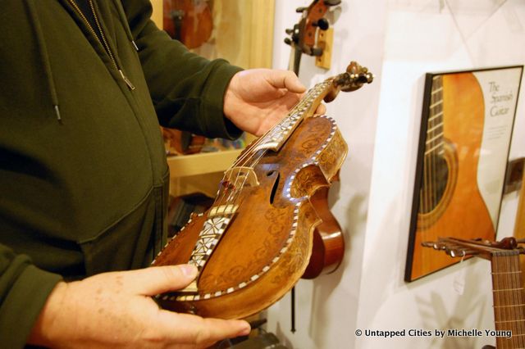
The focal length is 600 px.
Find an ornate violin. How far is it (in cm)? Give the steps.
Location: (262, 212)
Edge pixels: (196, 313), (358, 65)
Size in pixels = √((358 − 196)² + (313 − 65)²) = 296 px
Physical size ≈ 46.0 cm
Distance from the camera = focal length × physical size ÷ size in pixels = 600 × 46.0 ÷ 296 = 93.2 cm
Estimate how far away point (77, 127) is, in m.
0.97
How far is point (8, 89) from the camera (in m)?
0.92
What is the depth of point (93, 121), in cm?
99.2
